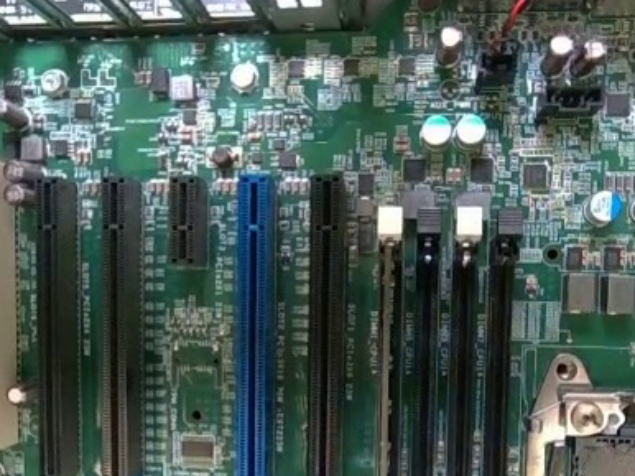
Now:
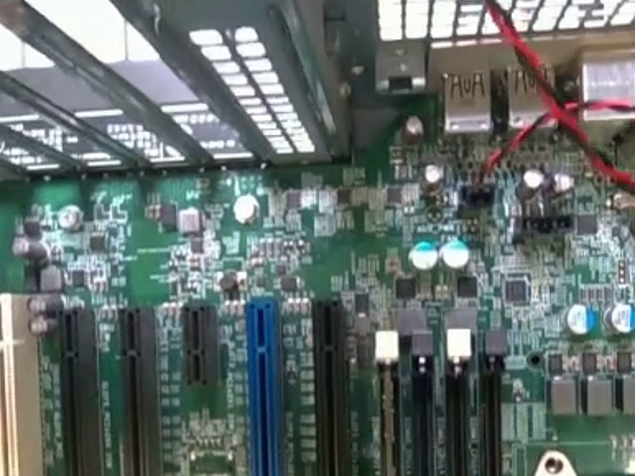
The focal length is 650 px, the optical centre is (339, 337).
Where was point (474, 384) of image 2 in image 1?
[484, 278]
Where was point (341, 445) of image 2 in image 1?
[335, 338]
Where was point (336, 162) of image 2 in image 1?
[345, 28]
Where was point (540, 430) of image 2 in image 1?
[553, 331]
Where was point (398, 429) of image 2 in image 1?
[399, 320]
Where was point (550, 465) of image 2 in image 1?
[562, 369]
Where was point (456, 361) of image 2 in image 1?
[465, 245]
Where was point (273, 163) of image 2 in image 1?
[276, 28]
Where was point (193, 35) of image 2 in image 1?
out of view
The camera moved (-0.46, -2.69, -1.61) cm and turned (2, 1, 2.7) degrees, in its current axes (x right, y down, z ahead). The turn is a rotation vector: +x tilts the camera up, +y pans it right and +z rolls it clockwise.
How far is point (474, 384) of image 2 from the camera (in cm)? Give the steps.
In image 1: (484, 278)
Lens distortion: small
Corrected for the turn = (484, 278) rotated by (-2, -1, -2.7) degrees = (469, 295)
Disparity in y = 295 − 384 = -89 px
Pixels from centre = 295 − 337 = -42 px
Depth = (focal length × move down − pixels from centre × move ahead) ÷ disparity = (650 × (-2.69) − (-42) × (-1.61)) ÷ (-89) = (-1748.5 − 67.62) ÷ (-89) = -1816.12 ÷ (-89) = 20.4 cm
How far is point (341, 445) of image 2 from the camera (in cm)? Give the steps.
In image 1: (335, 338)
Lens distortion: small
Corrected for the turn = (335, 338) rotated by (-2, -1, -2.7) degrees = (324, 361)
Disparity in y = 361 − 445 = -84 px
Pixels from centre = 361 − 337 = 24 px
Depth = (focal length × move down − pixels from centre × move ahead) ÷ disparity = (650 × (-2.69) − 24 × (-1.61)) ÷ (-84) = (-1748.5 − (-38.64)) ÷ (-84) = -1709.86 ÷ (-84) = 20.4 cm
